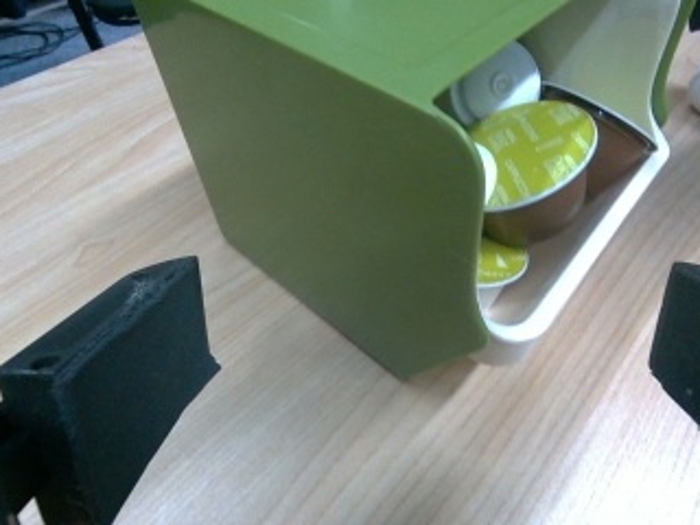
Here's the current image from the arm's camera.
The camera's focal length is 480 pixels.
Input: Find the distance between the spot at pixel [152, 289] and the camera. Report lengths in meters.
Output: Estimated at 0.076 meters.
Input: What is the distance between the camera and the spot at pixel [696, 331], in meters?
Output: The depth is 0.073 meters.
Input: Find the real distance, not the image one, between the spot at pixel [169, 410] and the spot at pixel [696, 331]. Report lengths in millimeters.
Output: 86 millimeters or so.
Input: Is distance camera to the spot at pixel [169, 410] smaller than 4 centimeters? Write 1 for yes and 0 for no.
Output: 0
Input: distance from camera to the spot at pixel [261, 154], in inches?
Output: That's 6.3 inches.
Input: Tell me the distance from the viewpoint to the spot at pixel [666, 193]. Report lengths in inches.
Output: Estimated at 10.1 inches.
